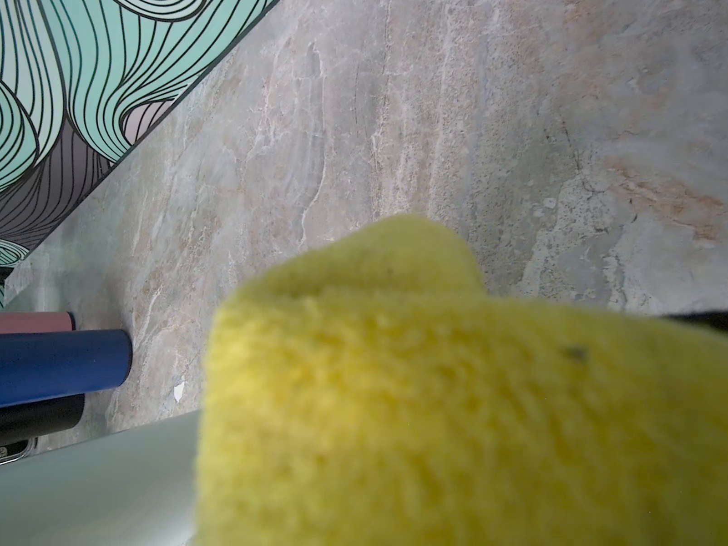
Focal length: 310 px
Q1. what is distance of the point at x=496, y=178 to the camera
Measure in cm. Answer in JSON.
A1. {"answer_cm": 18.4}

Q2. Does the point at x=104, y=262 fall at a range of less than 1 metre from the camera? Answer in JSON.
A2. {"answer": true}

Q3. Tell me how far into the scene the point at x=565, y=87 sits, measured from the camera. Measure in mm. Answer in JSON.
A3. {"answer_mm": 171}

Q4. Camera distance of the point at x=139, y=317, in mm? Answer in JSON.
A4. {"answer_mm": 364}

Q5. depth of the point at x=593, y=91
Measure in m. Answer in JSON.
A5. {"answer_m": 0.164}

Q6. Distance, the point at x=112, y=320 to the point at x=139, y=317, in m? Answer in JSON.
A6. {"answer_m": 0.061}

